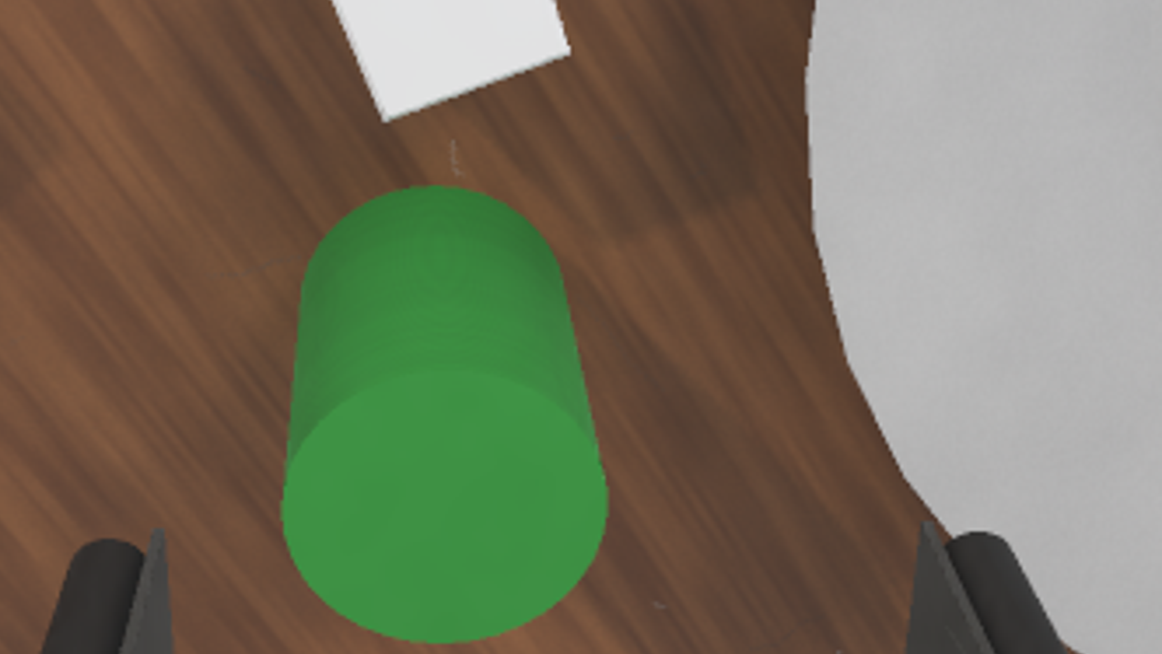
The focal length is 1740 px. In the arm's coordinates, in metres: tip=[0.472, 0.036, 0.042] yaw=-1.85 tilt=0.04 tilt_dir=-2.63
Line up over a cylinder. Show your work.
Cylinder: pixel (439, 421)
Going straight down, the gripper lands at: (480, 156)
Error right in the picture: about -0.007 m
Error up in the picture: about -0.010 m
Picture right, in the arm's axes = (cos(yaw), sin(yaw)) = (cos(-1.85), sin(-1.85)) = (-0.276, -0.961)
Picture up, in the arm's axes = (-sin(yaw), cos(yaw)) = (0.961, -0.276)
Move = error right * picture right + error up * picture up = -0.007 * (-0.276, -0.961) + (-0.010) * (0.961, -0.276) = (-0.008, 0.009) m
Goal = tip + move = (0.472, 0.036) + (-0.008, 0.009) = (0.464, 0.045) m
Length of the move = sqrt((-0.008)^2 + 0.009^2) = 0.012 m
Lined up before moving (within 0.02 m)? 0.012 < 0.02, so yes
